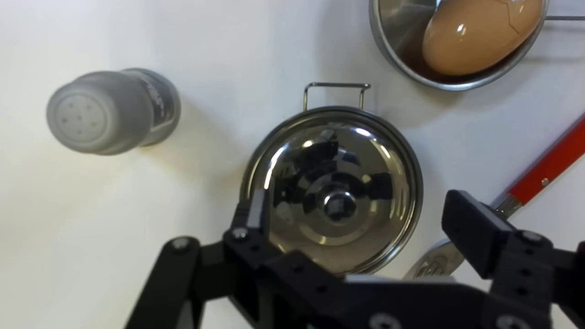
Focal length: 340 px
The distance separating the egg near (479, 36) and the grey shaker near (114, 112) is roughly 172 mm.
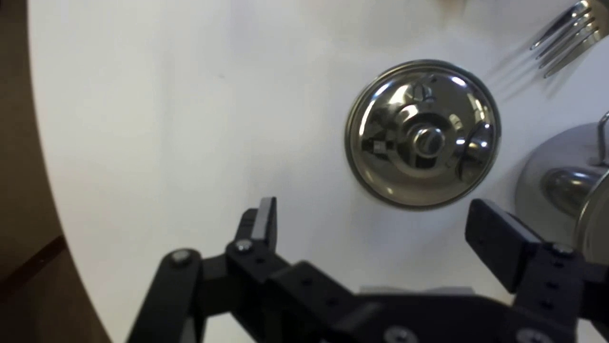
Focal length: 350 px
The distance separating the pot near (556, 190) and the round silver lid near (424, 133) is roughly 75 mm.
